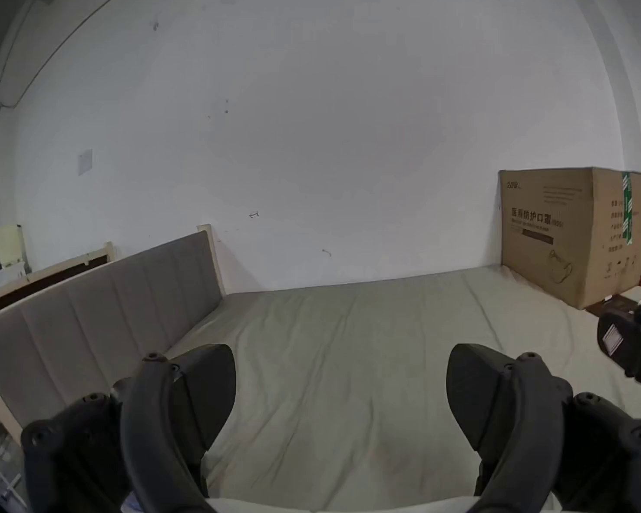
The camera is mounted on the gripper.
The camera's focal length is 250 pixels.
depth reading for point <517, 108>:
33.2 inches.
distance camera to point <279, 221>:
45.8 inches.
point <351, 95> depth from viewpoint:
38.0 inches.
